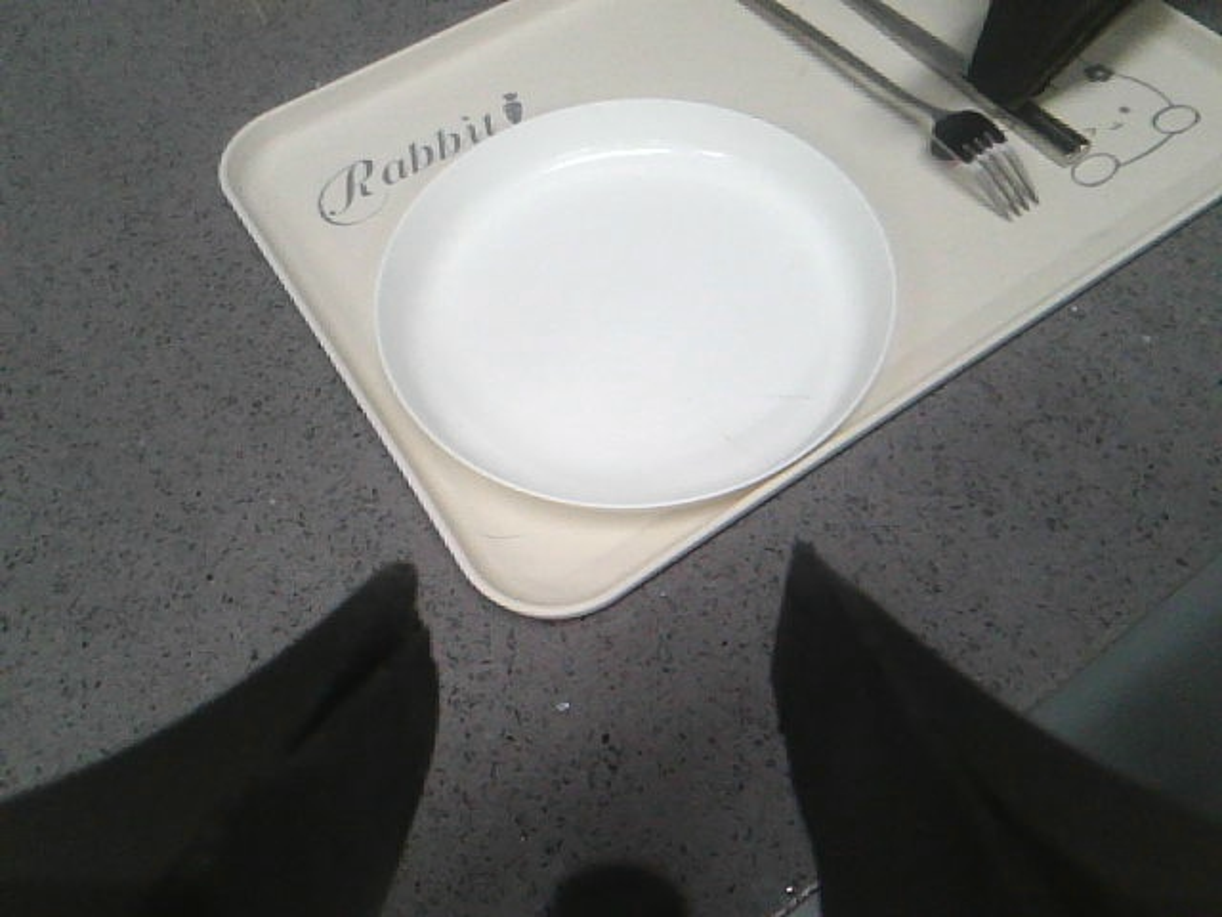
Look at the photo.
To pick up the plate at (x=638, y=295), how wide is it across? Tell me briefly. 18.3 cm or so.
Measure the straight-line distance from the plate at (x=638, y=295) to the fork at (x=969, y=138). Tell me briefly. Looks like 14.4 cm.
